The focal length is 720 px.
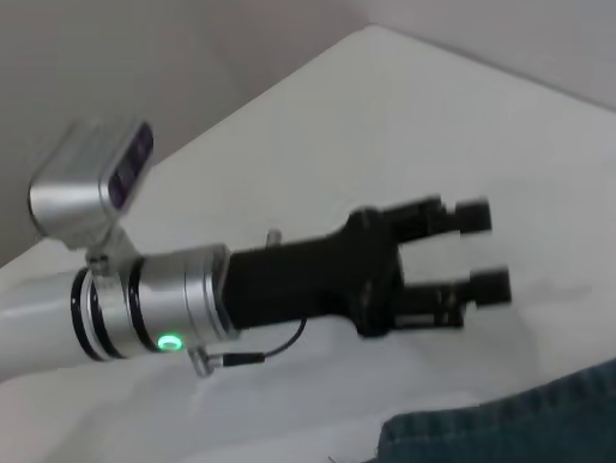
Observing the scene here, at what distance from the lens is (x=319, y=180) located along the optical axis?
2.202 feet

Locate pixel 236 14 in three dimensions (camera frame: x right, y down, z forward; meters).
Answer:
(-0.098, -0.297, 0.999)

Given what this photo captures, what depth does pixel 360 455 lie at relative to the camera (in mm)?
437

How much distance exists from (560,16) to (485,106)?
0.125m

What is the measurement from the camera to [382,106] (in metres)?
0.716

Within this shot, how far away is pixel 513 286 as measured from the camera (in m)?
0.486

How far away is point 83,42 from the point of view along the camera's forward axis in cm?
92.0

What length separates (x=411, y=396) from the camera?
0.456 metres

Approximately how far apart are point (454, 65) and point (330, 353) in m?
0.345

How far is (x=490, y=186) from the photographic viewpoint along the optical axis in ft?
1.857

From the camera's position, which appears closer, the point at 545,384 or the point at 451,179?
the point at 545,384

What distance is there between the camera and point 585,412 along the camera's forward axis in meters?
0.397

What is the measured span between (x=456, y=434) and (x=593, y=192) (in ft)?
0.688

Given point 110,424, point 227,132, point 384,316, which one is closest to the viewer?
point 384,316

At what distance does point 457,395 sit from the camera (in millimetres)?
445

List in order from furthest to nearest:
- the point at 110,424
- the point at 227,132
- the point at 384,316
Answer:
the point at 227,132 → the point at 110,424 → the point at 384,316

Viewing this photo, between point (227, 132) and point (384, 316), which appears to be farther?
point (227, 132)

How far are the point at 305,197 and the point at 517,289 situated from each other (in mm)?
237

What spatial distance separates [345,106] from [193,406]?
14.13 inches

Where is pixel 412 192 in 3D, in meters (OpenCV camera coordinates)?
(0.087, -0.032, 0.601)

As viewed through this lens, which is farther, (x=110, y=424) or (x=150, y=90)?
(x=150, y=90)

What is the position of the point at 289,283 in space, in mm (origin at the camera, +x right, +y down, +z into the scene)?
(-10, 29, 408)

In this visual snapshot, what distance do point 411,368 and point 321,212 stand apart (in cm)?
20.2
